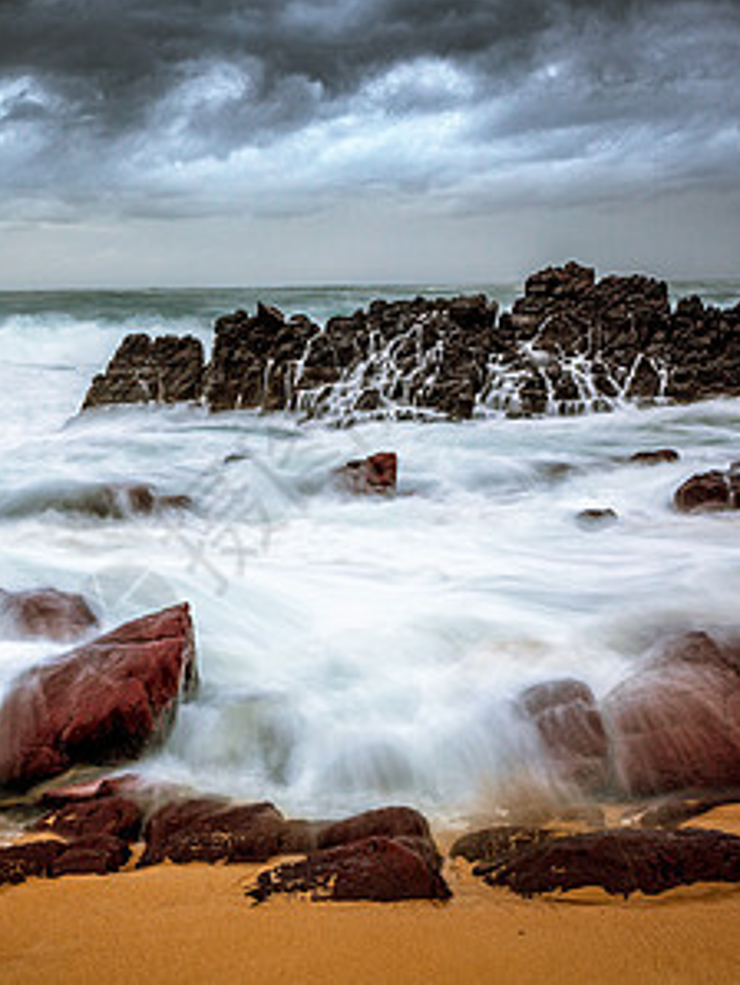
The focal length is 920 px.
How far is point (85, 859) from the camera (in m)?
2.84
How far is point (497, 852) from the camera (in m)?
2.76
